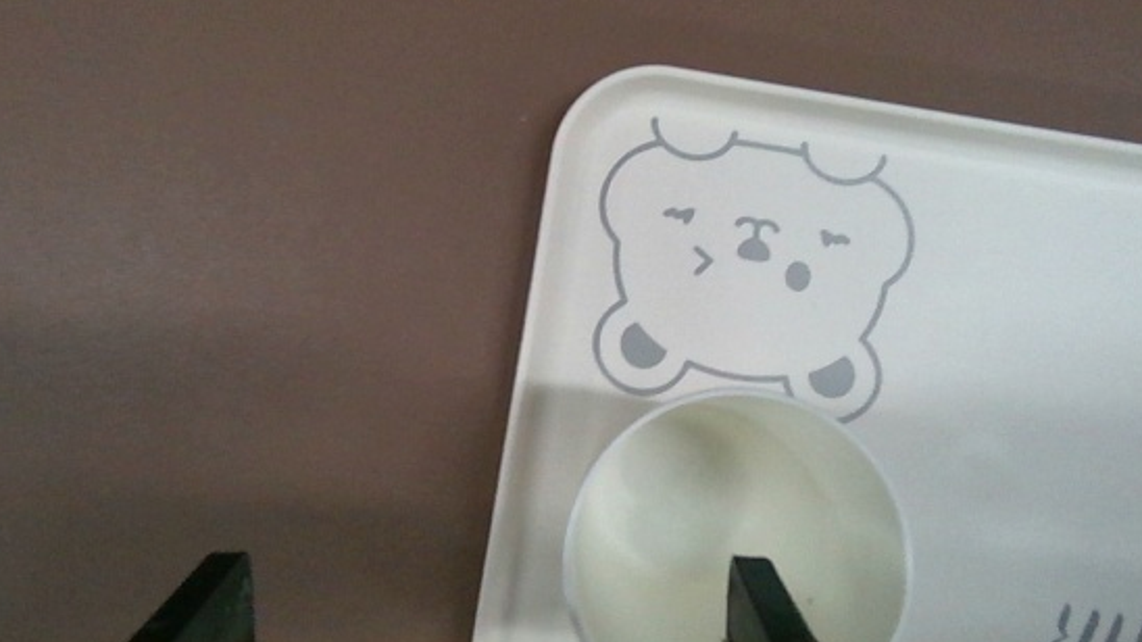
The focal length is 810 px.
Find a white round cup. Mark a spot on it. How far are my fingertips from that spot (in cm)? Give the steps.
Where the fingertips would meet: pixel (489, 600), depth ≈ 16.4 cm
White round cup: pixel (726, 474), depth ≈ 25.5 cm
Forward = object depth - fingertip depth = 25.5 - 16.4 = 9.1 cm
Right of the fingertips ≈ 6.9 cm
Down from the fingertips ≈ -0.6 cm
Total distance = √(forward² + right² + down²) = √(9.1² + 6.9² + (-0.6)²) = 11.4 cm
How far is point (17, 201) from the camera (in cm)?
26.6
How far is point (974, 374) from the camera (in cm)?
26.3
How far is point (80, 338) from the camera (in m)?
0.26
